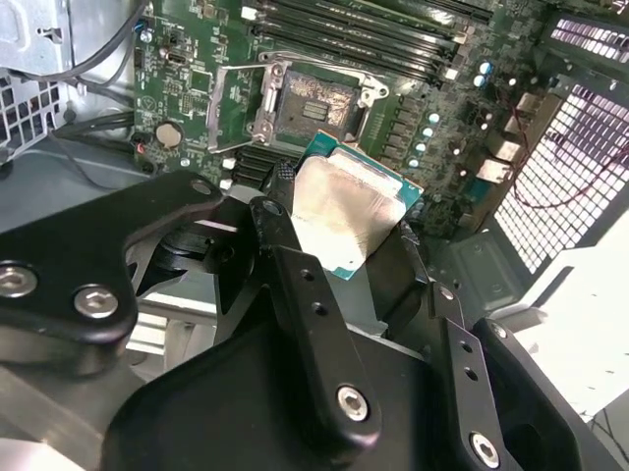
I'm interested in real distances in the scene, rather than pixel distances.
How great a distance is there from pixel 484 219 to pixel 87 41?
35.1 centimetres

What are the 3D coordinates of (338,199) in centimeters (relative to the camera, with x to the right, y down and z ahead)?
(0.9, -1.2, 14.1)

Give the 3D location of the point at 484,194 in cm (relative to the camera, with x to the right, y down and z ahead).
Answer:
(15.0, -3.4, 34.0)

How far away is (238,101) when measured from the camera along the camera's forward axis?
31.0 cm

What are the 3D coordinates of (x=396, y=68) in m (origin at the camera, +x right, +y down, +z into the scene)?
(0.063, -0.125, 0.292)

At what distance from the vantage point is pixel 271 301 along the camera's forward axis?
0.086 m

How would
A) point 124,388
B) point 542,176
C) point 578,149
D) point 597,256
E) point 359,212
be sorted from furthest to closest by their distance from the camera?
point 542,176 > point 578,149 > point 597,256 > point 359,212 > point 124,388

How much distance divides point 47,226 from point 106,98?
1.015 feet

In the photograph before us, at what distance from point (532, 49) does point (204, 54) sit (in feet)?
0.792

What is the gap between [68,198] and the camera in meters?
0.292

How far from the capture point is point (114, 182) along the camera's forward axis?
1.063 ft

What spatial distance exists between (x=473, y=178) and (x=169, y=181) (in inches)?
11.86

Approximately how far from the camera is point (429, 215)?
0.368 m

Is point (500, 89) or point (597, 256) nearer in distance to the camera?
point (597, 256)

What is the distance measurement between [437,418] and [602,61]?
0.232m

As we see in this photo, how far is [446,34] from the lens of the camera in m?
0.274

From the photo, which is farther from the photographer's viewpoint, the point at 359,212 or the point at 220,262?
the point at 359,212

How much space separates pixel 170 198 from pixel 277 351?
4.5 centimetres

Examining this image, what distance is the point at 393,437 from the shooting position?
0.067 metres

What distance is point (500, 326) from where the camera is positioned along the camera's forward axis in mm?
112

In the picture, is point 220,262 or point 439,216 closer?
point 220,262

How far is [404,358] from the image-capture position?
0.285 ft

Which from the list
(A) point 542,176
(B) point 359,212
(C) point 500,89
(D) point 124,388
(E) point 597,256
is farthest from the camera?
(C) point 500,89
